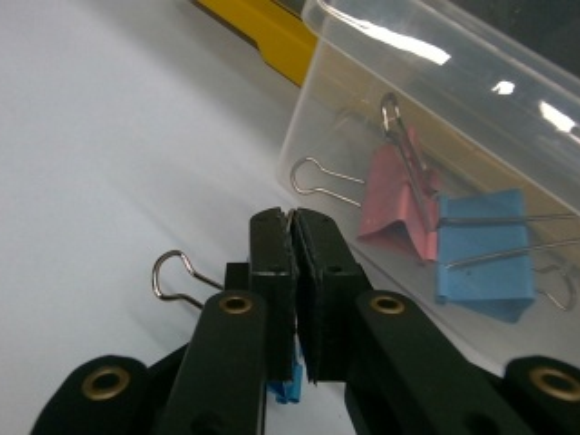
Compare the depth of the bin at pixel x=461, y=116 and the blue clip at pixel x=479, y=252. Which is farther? blue clip
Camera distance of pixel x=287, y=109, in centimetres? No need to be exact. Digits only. 20
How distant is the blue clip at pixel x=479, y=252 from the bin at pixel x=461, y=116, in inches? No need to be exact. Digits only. 3
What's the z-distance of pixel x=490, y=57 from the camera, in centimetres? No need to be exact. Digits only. 7
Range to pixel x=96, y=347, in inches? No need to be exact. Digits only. 5
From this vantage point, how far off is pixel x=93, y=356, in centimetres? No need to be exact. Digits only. 12
